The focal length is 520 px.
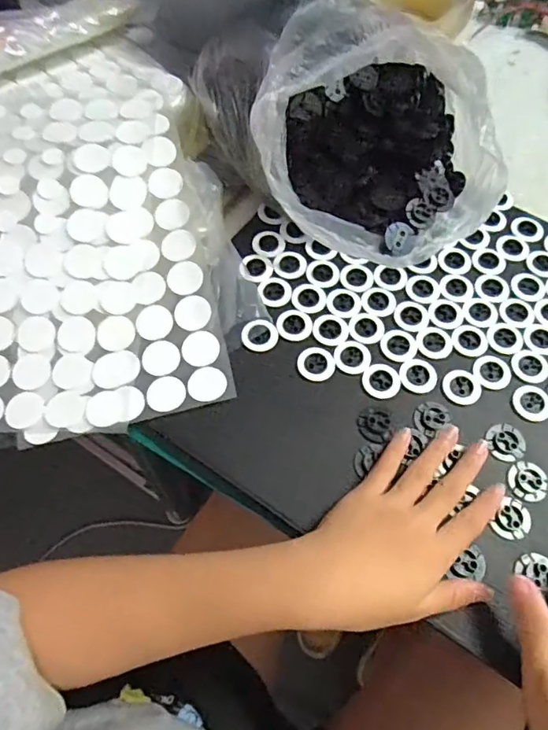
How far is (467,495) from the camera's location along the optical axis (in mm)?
356

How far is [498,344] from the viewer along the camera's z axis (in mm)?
413

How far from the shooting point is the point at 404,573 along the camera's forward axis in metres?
0.302

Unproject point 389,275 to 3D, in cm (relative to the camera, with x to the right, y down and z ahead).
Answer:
(9.7, -7.5, 44.0)

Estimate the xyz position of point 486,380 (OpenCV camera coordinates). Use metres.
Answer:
(0.162, 0.012, 0.398)

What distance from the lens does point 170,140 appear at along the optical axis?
442 mm

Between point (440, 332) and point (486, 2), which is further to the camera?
point (486, 2)

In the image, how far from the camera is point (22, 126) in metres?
0.434

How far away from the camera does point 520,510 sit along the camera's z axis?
0.356 meters

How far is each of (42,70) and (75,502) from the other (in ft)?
3.140

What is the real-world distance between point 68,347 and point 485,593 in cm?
33.7

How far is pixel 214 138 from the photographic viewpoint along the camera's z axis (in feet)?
1.493

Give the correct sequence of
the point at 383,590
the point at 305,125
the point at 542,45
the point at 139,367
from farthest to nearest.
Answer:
the point at 542,45 → the point at 305,125 → the point at 139,367 → the point at 383,590

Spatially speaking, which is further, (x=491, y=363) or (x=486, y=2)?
(x=486, y=2)

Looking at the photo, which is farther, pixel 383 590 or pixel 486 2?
pixel 486 2

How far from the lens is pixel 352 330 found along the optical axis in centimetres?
41.4

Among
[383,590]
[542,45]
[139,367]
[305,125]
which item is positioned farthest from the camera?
[542,45]

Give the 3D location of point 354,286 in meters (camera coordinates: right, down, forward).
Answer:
(0.067, -0.065, 0.434)

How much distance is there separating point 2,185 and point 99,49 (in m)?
0.191

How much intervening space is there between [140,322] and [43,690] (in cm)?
24.4

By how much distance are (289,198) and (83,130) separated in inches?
7.32

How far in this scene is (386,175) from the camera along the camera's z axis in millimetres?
457

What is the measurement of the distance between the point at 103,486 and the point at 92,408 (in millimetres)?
913
